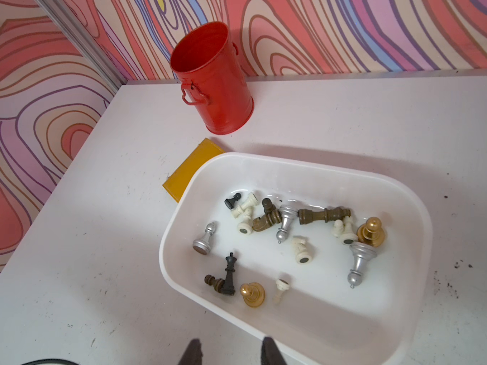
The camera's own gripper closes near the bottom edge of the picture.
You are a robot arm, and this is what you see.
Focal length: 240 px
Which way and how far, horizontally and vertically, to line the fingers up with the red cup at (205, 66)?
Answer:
Left 39 millimeters, up 108 millimeters.
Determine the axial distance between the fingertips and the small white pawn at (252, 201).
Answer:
Roughly 240 millimeters.
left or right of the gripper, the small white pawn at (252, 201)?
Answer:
Right.
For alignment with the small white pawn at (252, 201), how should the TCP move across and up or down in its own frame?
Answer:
Right 25 millimeters, down 45 millimeters.
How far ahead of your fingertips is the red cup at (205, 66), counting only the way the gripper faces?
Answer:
Roughly 307 millimeters.
